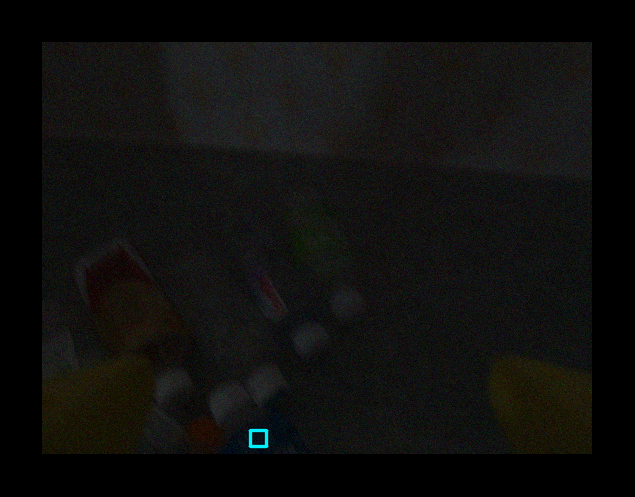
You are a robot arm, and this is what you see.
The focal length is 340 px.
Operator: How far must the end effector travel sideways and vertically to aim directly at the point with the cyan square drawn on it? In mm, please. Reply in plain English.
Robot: Approximately 43 mm to the left and 145 mm down.
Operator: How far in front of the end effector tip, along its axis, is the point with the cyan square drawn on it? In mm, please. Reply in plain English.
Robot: 78 mm ahead.
